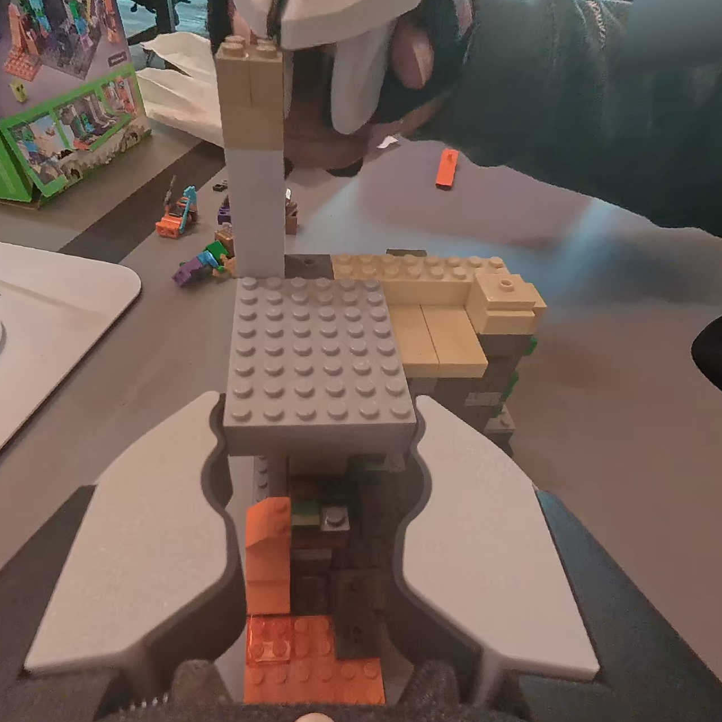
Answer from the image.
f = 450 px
camera proximity the orange brick @ [268, 554] vs the tan brick @ [249, 71]: tan brick
the point at [188, 602] depth from viewpoint (mm): 60
the orange plate @ [311, 657] z distance from camera (mm): 149
camera-to-point at [528, 397] distance (mm): 272
camera proximity the point at [230, 428] vs the point at [579, 625]: point at [579, 625]
further back: the point at [123, 349] or the tall column @ [255, 154]: point at [123, 349]
camera-to-grey studded plate @ [317, 358] distance (mm): 126
